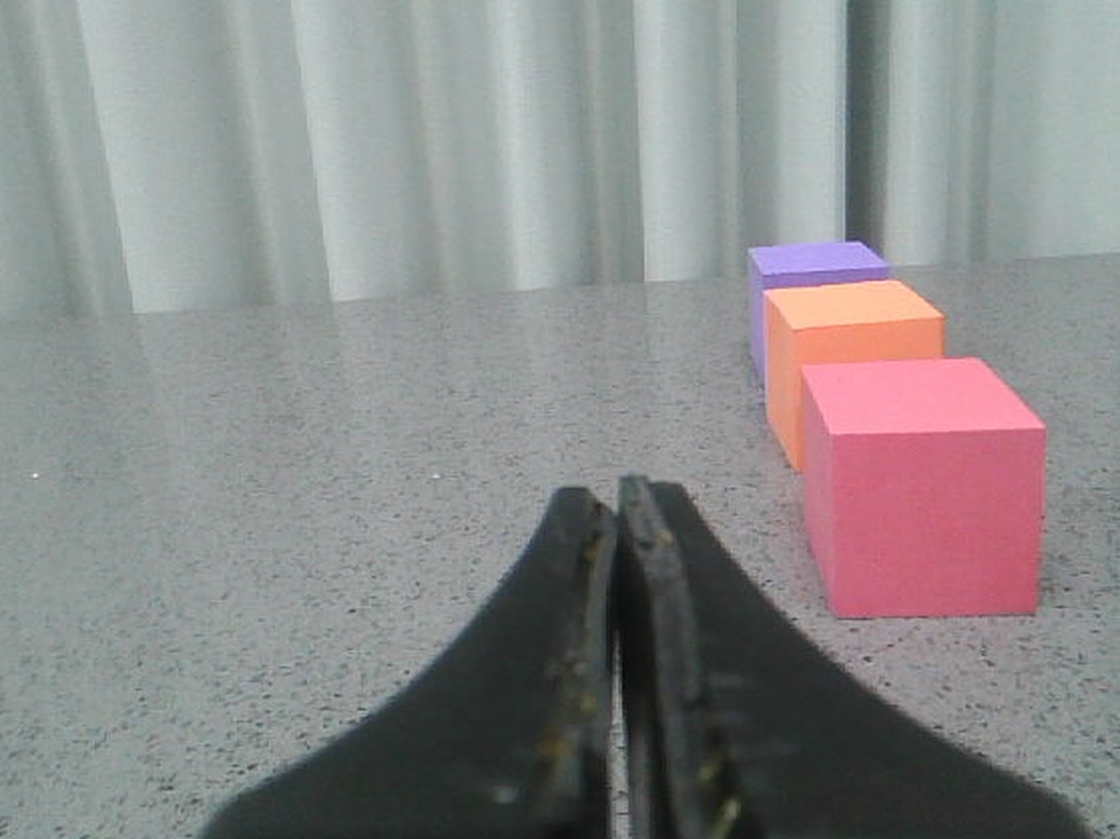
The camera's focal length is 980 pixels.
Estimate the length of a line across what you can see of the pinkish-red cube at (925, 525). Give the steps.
Actual size ≈ 8.2 cm
Opposite edges: (922, 361), (927, 615)
Size in the image = √((927 − 922)² + (615 − 361)²) = 254 px
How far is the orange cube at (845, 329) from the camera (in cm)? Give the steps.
Actual size ≈ 7.4 cm
Opposite edges: (768, 393), (903, 283)
Size in the image = √((903 − 768)² + (393 − 283)²) = 174 px
Depth = focal length × actual size ÷ size in the image = 980 × 7.4 ÷ 174 = 41.7 cm
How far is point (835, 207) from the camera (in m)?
0.699
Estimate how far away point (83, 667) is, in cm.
29.8
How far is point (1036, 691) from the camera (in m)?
0.260
